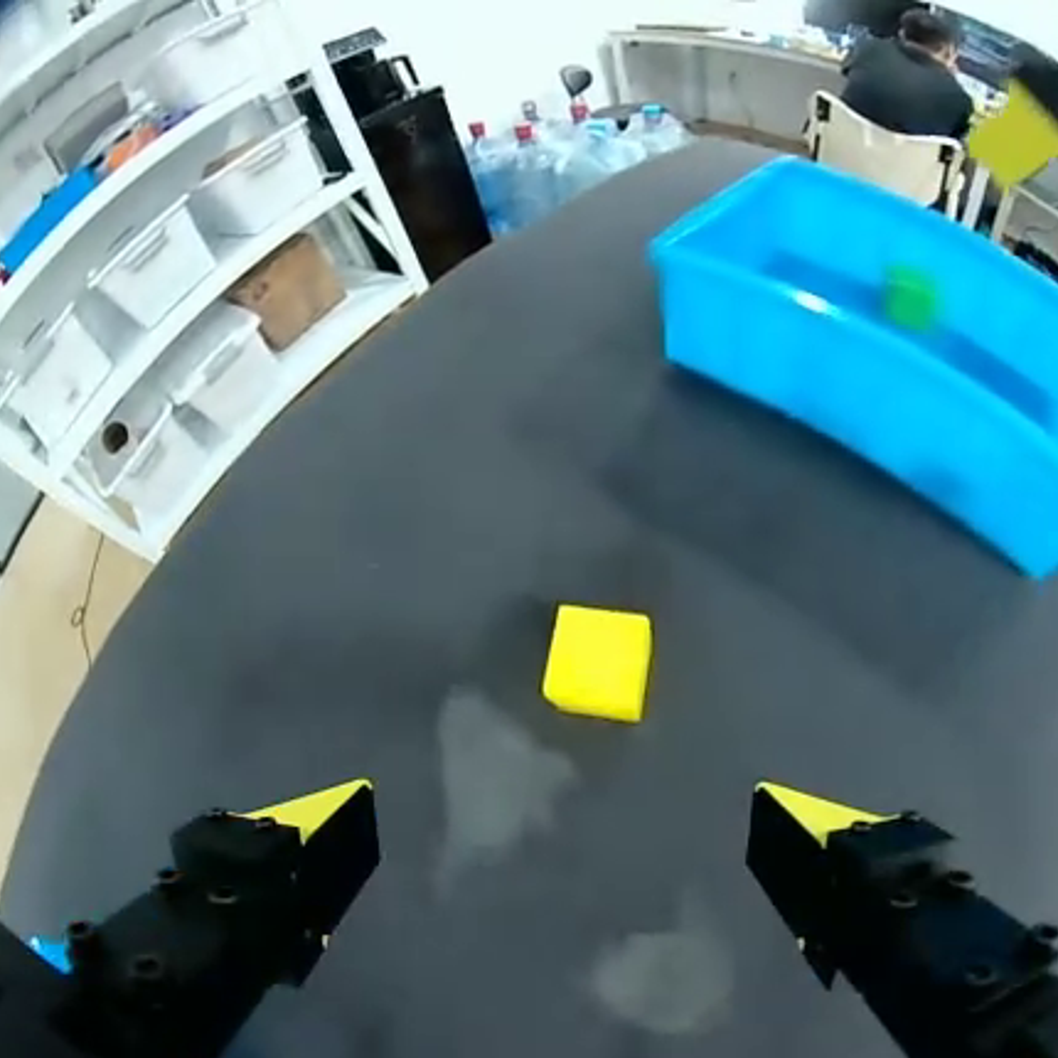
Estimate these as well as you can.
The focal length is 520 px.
Q: Before I do anything, I need to know how wide the yellow cube seen at (599,658) is. Measure in inches. Number only.
A: 1.2
Q: Where along the depth axis is the yellow cube seen at (599,658), counting from the camera? Measure in inches. Number only.
A: 6.5
